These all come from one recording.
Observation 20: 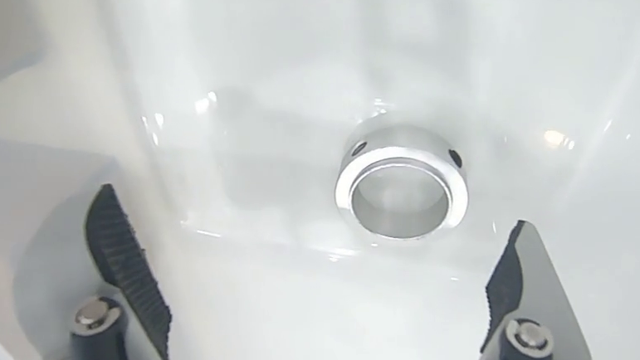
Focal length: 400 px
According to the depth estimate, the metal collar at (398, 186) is sixteen centimetres from the camera.
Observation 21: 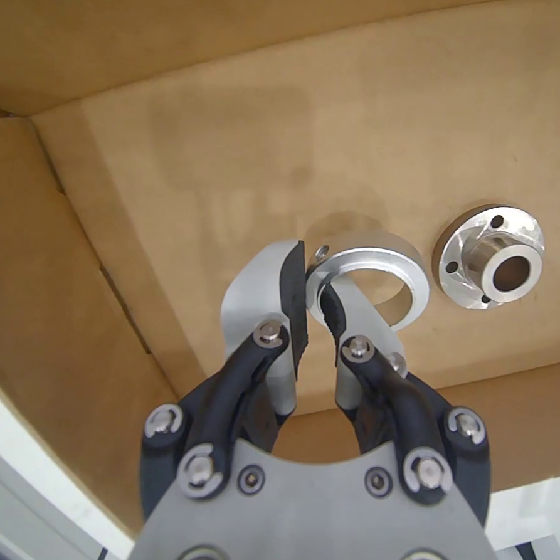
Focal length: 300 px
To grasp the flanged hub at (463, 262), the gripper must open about six centimetres.
